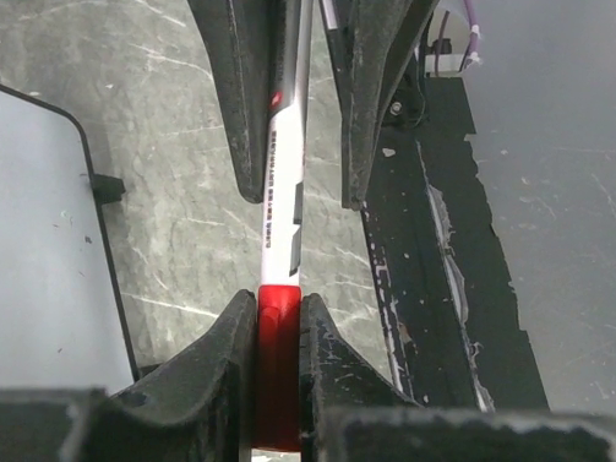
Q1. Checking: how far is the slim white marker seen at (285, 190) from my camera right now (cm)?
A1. ~13.3 cm

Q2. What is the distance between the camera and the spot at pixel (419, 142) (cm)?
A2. ~49.5 cm

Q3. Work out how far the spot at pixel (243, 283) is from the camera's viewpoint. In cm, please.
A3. ~43.2 cm

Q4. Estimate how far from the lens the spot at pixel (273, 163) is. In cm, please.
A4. ~13.5 cm

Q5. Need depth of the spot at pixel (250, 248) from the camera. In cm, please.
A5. ~44.4 cm

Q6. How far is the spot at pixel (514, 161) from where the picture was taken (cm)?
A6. ~49.8 cm

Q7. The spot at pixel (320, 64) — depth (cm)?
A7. ~52.3 cm

